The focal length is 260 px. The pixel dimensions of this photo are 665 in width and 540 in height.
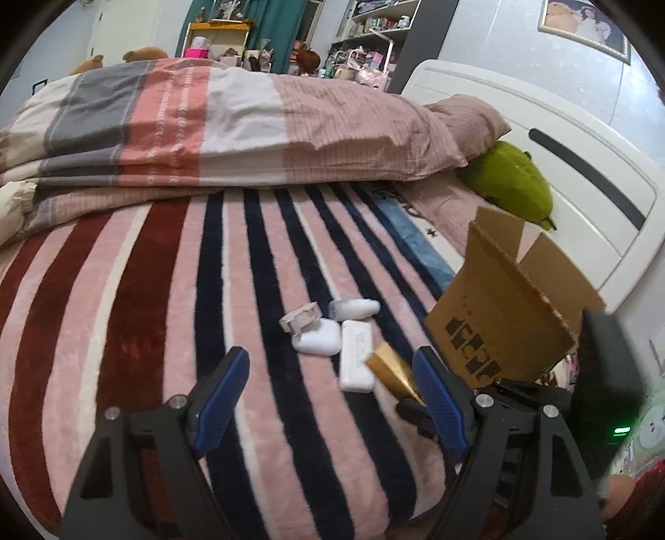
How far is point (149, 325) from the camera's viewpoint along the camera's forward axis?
0.700 ft

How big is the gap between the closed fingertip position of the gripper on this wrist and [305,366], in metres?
0.127

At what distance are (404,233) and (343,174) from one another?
177 mm

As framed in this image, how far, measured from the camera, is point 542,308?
0.154 metres

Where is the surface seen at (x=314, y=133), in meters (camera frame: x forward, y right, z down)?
(0.439, -0.034, -0.288)

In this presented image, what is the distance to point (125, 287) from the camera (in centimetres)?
23.1

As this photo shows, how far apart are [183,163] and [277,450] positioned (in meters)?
0.445

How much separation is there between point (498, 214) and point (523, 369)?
185 millimetres

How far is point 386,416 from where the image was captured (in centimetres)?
22.3

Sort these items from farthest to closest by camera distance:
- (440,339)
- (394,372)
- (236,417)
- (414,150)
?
1. (414,150)
2. (440,339)
3. (394,372)
4. (236,417)

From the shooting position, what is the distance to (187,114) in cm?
33.9

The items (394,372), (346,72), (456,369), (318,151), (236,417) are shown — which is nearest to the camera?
(236,417)

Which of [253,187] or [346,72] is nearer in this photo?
[253,187]

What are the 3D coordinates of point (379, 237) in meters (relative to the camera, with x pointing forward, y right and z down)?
(0.470, 0.090, -0.083)

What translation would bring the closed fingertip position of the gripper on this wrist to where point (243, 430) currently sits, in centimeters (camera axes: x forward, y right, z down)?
(4.8, -7.3, 9.0)

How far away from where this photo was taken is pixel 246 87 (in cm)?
40.5

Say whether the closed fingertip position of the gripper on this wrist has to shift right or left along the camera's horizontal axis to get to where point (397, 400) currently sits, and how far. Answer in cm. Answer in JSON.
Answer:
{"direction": "right", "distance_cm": 6.7}

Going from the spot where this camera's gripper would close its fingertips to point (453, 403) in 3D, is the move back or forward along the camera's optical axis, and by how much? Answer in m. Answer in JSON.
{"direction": "back", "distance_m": 0.056}

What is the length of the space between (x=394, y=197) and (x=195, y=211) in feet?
1.577

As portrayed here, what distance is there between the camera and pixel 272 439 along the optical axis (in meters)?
0.180

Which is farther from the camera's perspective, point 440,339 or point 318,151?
point 318,151

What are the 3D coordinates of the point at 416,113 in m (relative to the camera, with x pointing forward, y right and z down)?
(0.508, 0.210, -0.418)

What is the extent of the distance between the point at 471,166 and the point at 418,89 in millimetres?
851

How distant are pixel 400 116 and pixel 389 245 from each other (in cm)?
33.7

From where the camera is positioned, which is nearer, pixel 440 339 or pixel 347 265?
pixel 440 339

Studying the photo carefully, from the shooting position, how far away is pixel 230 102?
0.374 meters

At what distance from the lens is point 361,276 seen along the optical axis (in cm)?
36.9
